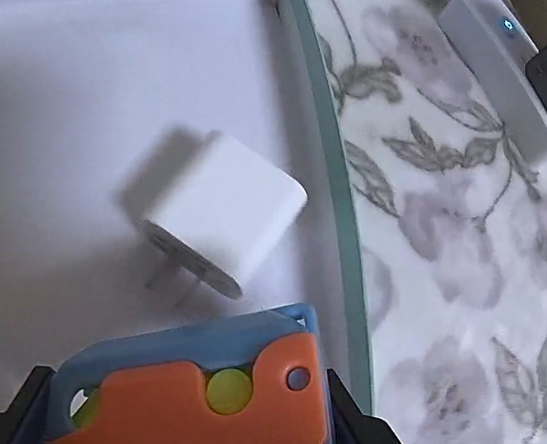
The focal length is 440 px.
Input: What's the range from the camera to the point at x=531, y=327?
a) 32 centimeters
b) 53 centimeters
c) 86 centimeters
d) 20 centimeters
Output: d
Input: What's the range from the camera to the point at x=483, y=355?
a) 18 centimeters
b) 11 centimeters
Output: a
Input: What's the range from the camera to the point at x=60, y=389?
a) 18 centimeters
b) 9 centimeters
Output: b
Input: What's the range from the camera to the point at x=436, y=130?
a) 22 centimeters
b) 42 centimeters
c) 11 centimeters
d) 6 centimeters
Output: a
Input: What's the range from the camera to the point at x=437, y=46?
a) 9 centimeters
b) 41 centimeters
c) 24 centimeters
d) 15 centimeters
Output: c
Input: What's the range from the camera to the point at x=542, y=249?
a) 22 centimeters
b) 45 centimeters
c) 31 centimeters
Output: a
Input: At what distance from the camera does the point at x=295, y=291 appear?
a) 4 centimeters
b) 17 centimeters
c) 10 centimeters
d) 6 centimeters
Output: b
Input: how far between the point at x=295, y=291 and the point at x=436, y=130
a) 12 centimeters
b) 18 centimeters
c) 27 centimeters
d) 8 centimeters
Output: a
